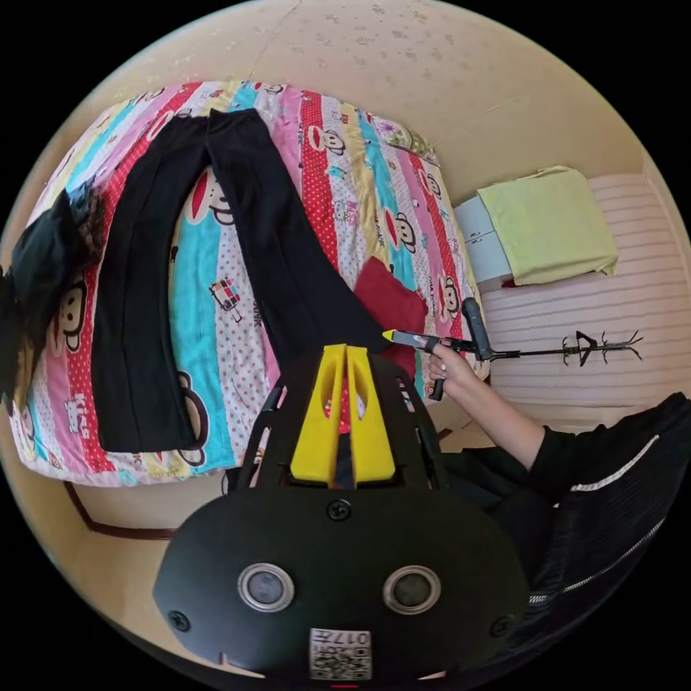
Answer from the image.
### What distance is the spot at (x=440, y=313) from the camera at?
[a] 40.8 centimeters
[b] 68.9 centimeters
[b] 68.9 centimeters

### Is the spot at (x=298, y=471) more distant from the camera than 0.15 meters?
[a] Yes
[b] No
[b] No

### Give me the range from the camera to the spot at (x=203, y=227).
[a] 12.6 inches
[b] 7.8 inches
[a] 12.6 inches

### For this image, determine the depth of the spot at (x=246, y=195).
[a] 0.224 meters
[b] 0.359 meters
[b] 0.359 meters

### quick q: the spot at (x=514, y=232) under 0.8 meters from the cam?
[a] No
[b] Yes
[a] No

